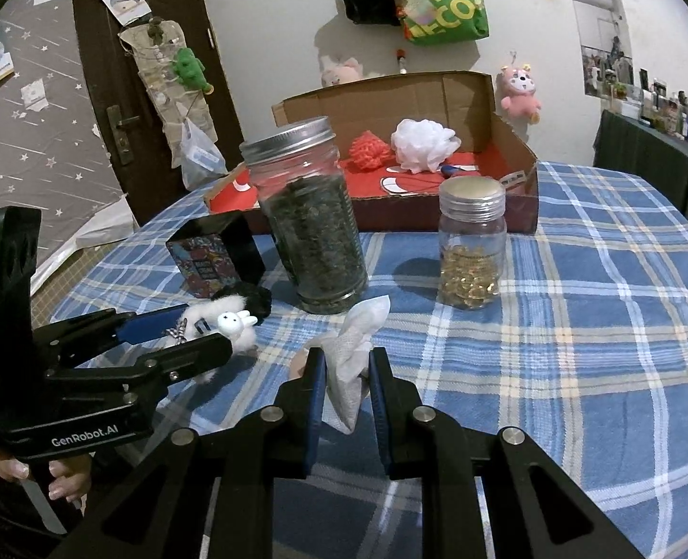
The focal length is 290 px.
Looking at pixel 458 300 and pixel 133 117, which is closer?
pixel 458 300

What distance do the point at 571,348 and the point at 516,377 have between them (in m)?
0.045

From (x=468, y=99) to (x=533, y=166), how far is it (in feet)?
0.868

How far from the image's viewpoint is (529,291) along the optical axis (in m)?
0.180

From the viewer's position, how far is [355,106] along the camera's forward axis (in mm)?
437

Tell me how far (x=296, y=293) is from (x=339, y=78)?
1.221m

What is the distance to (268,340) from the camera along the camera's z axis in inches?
7.97

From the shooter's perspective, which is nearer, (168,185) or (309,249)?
(309,249)

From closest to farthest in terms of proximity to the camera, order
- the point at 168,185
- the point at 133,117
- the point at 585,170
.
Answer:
the point at 585,170 → the point at 133,117 → the point at 168,185

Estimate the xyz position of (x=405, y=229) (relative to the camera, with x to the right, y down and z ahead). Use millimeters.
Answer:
(58, -47, 270)

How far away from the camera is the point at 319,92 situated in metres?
0.434

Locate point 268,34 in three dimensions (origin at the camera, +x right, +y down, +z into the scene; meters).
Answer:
(-0.374, -1.222, 1.047)

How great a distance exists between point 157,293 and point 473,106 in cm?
51.7

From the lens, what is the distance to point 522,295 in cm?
18.0

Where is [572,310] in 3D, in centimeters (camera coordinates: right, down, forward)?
(15.7, 2.1, 15.6)

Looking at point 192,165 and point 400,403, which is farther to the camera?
point 192,165

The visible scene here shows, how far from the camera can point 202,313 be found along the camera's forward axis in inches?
6.88

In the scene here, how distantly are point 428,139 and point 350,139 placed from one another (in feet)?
0.553

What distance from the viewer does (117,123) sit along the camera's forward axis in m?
0.779

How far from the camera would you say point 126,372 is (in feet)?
0.327

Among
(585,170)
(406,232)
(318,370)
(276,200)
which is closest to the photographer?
(318,370)

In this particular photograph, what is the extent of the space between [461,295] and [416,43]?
1132mm

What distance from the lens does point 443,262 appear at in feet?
0.606
